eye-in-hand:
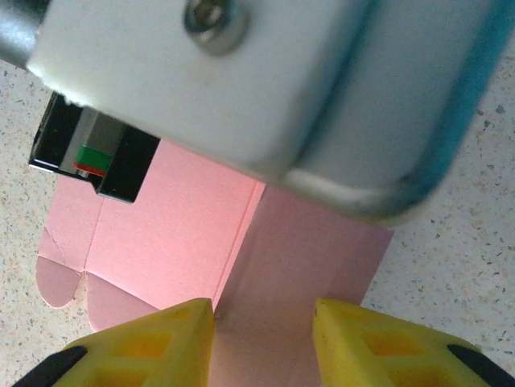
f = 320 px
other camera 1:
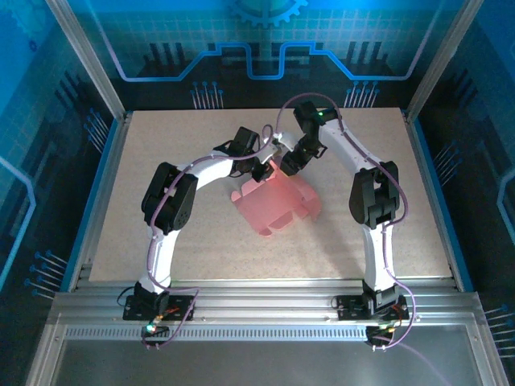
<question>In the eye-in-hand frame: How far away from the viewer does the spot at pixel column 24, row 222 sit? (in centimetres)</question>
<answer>25.2</answer>
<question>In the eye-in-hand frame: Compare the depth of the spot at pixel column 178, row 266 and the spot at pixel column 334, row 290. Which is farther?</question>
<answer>spot at pixel column 178, row 266</answer>
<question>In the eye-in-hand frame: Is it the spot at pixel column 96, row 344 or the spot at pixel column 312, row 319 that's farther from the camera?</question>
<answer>spot at pixel column 312, row 319</answer>
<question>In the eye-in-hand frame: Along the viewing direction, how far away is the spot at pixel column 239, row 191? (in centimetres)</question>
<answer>19.0</answer>
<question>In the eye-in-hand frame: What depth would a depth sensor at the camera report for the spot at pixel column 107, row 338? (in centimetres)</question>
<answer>6.7</answer>
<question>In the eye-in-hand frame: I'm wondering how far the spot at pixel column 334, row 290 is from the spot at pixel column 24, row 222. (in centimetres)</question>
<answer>26.7</answer>
